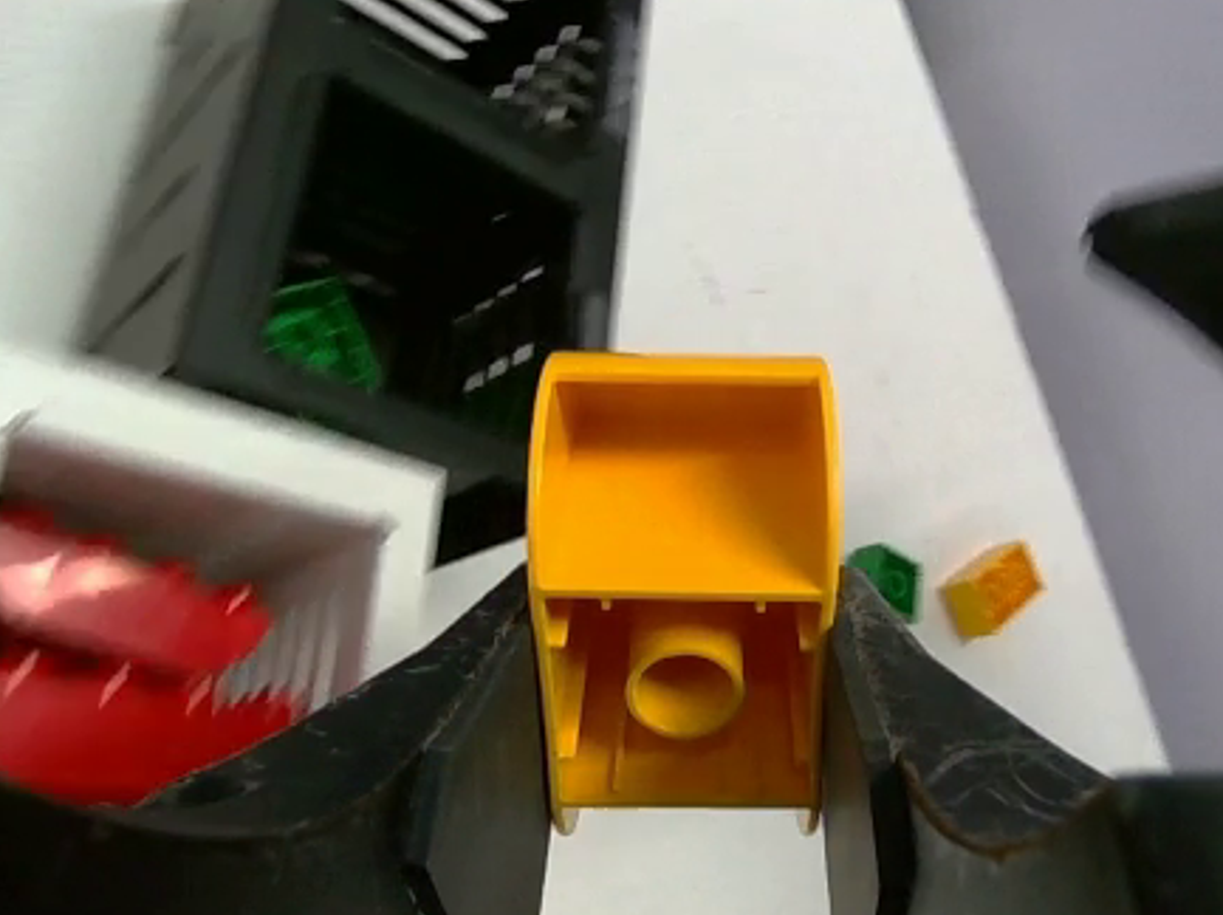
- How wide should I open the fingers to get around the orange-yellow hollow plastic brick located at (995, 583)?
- 0.038 m
